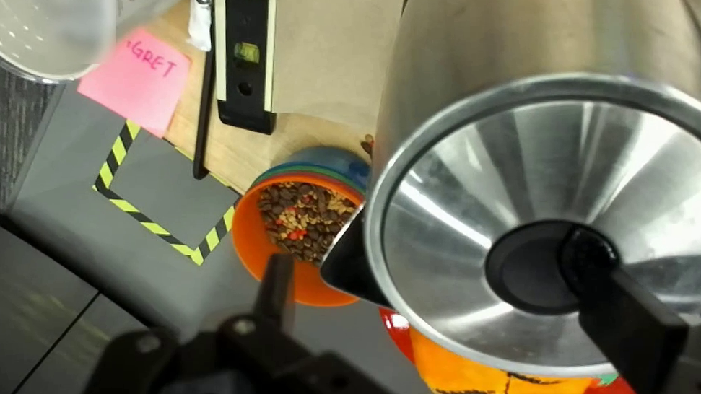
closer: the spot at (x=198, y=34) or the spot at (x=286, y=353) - the spot at (x=286, y=353)
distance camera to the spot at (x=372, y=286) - 20.7 cm
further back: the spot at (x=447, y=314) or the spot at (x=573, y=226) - the spot at (x=447, y=314)
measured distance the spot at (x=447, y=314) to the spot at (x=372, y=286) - 3.5 cm
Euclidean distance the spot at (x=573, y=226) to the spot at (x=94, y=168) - 205.9 cm
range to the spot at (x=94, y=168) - 194.5 cm
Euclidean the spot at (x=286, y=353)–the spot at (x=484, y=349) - 10.9 cm
